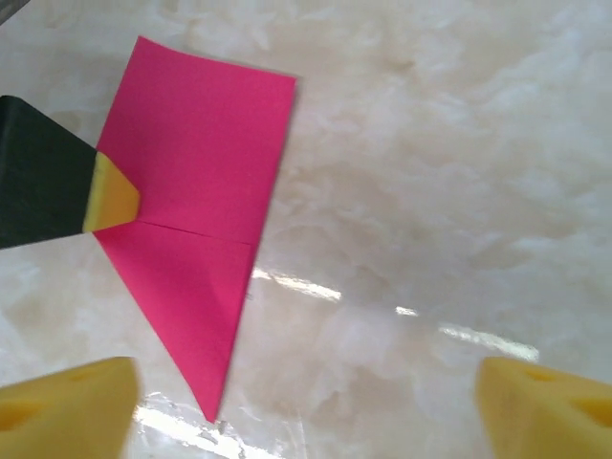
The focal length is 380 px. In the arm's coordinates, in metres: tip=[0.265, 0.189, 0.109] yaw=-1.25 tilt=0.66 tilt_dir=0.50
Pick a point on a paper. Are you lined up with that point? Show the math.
Paper: at (194, 131)
Where the gripper would land if lowered straight down: (334, 340)
Error right in the image ≈ -0.080 m
Error up in the image ≈ 0.119 m
Image right, in the arm's axes = (cos(yaw), sin(yaw)) = (cos(-1.25), sin(-1.25)) = (0.315, -0.949)
Image up, in the arm's axes = (-sin(yaw), cos(yaw)) = (0.949, 0.315)
Move = error right · image right + error up · image up = -0.080 · (0.315, -0.949) + 0.119 · (0.949, 0.315) = (0.088, 0.113) m
New position = tip + move = (0.265, 0.189) + (0.088, 0.113) = (0.353, 0.302) m
Length of the move = √(0.088² + 0.113²) = 0.143 m
Lined up (within 0.02 m)? 0.143 ≥ 0.02, so no
